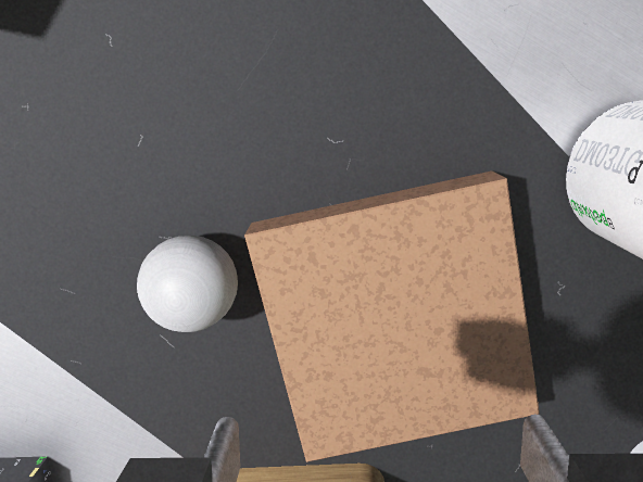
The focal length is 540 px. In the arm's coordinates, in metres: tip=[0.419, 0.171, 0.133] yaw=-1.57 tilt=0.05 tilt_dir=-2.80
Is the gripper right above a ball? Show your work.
Ball: pixel (187, 283)
Going straight down, the gripper lands at: (356, 275)
Error right in the image: about -0.070 m
Error up in the image: about 0.003 m
Image right, in the arm's axes = (cos(yaw), sin(yaw)) = (cos(-1.57), sin(-1.57)) = (0.001, -1.000)
Image up, in the arm's axes = (-sin(yaw), cos(yaw)) = (1.000, 0.001)
Move = error right * image right + error up * image up = -0.070 * (0.001, -1.000) + 0.003 * (1.000, 0.001) = (0.003, 0.070) m
New position = tip + move = (0.419, 0.171) + (0.003, 0.070) = (0.422, 0.241) m
Length of the move = sqrt(0.003^2 + 0.070^2) = 0.070 m
Lined up (within 0.02 m)? 0.070 >= 0.02, so no
